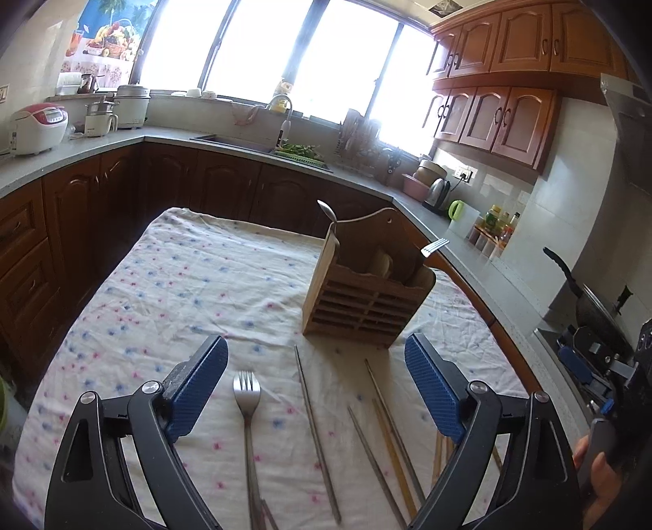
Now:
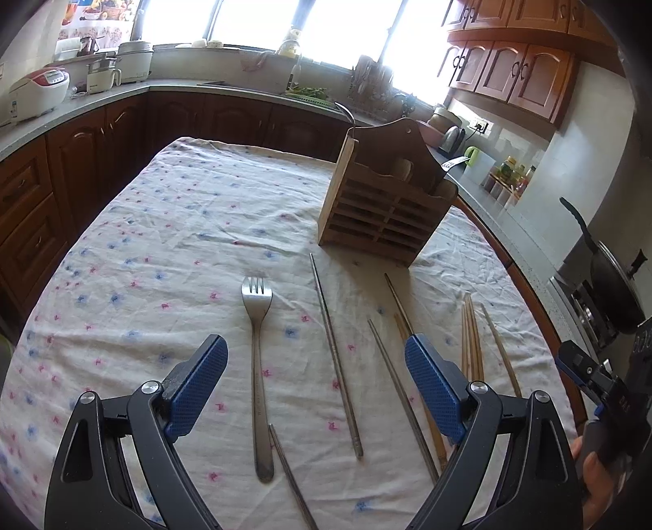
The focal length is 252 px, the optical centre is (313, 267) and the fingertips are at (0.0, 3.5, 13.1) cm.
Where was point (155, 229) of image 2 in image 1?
[151, 318]
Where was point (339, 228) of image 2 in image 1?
[322, 321]
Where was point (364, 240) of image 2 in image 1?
[345, 329]
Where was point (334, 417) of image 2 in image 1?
[316, 492]
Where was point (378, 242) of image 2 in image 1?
[358, 330]
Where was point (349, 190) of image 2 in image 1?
[330, 289]
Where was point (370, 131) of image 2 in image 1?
[352, 224]
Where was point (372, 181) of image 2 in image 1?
[352, 280]
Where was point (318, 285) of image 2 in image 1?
[302, 377]
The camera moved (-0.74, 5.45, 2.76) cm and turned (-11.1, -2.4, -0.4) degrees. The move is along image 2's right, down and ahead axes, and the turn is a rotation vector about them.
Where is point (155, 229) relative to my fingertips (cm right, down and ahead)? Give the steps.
Match in image 1: (151, 318)
Lens distortion: too large to triangulate
Depth ≈ 25.3 cm
Right of the camera ≈ -18.6 cm
Down from the camera ≈ -4.5 cm
From the fingertips = (right, down, depth) - fingertips = (-18.6, -4.5, 25.3) - (0.0, 3.5, 13.1) = (-18.6, -8.0, 12.2) cm
Is that point where the fingertips would close? no
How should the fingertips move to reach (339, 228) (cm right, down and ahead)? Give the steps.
Match in image 1: (322, 321)
Lens distortion: small
Without the rotation = (322, 321) rotated by (11.1, 2.4, 0.4) degrees = (332, 272)
Disparity in y = 272 - 228 = 44 px
Pixels from centre = 272 - 267 = 5 px
Depth = (focal length · move down - pixels from centre · move ahead) / disparity = (252 · 5.45 - 5 · 2.76) / 44 = (1373.4 - 13.8) / 44 = 1359.6 / 44 = 30.9 cm
Right of the camera = (x - centre x) · depth / focal length = (339 - 313) · 30.9 / 252 = 3.2 cm
Down from the camera = (y - centre y) · depth / focal length = (228 - 267) · 30.9 / 252 = -4.8 cm
From the fingertips = (right, down, depth) - fingertips = (3.2, -4.8, 30.9) - (0.0, 3.5, 13.1) = (3.2, -8.3, 17.8) cm
Is that point where the fingertips would close? no
